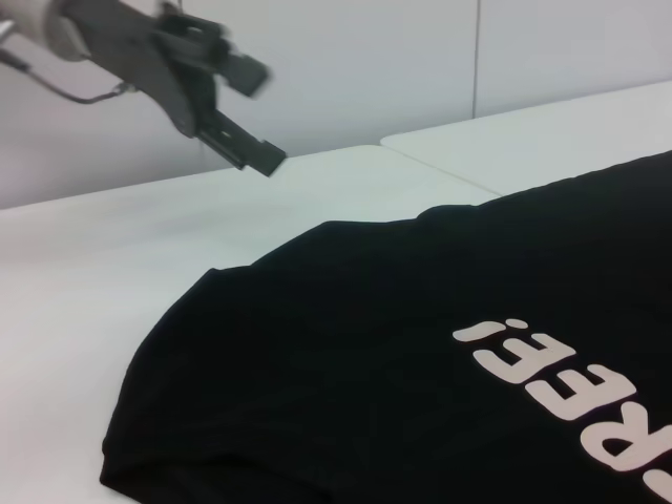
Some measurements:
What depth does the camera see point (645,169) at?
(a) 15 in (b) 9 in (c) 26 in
c
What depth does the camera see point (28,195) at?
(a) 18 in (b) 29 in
b
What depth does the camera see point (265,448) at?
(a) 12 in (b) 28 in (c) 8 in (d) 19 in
a
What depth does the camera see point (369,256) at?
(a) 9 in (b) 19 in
b
